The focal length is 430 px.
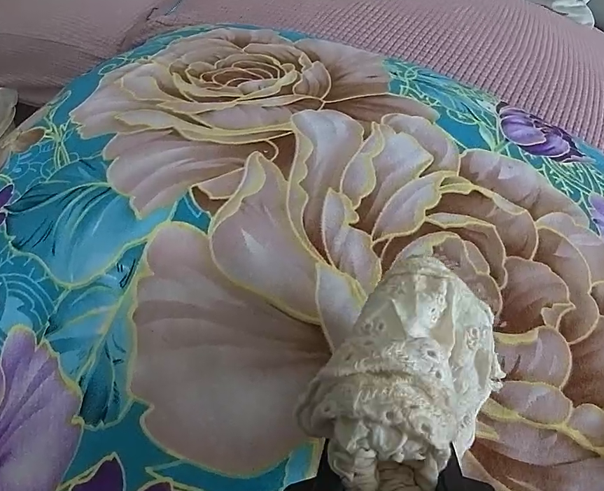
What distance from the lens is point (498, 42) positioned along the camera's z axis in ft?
1.315

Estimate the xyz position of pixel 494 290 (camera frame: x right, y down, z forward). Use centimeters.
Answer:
(9.0, 1.9, 18.8)

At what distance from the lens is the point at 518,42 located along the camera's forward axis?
0.411m

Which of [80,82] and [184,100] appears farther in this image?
[80,82]

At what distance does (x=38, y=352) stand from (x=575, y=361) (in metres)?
0.248

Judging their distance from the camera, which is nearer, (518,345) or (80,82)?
(518,345)

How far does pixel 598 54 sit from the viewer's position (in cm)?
44.3

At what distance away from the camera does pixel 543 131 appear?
0.962ft

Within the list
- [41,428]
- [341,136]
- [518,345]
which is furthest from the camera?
[341,136]

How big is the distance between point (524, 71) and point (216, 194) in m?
0.334

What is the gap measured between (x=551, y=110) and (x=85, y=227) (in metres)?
0.367

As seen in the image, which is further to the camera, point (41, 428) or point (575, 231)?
point (575, 231)

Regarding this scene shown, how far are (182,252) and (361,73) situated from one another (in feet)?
0.675

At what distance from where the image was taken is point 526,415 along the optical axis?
0.150 metres

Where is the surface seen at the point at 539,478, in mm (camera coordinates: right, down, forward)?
(94, 91, 133)

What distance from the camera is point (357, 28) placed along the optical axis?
393mm

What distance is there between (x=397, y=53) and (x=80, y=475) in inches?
15.14

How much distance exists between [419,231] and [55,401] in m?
0.186

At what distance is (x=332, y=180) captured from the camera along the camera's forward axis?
0.226 meters

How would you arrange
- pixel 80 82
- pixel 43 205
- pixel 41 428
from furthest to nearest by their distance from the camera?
pixel 80 82
pixel 43 205
pixel 41 428

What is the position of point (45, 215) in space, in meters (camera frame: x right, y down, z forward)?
(-0.142, -0.024, 0.207)

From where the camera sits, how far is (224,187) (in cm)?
21.6

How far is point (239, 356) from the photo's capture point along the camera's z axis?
16.5 cm
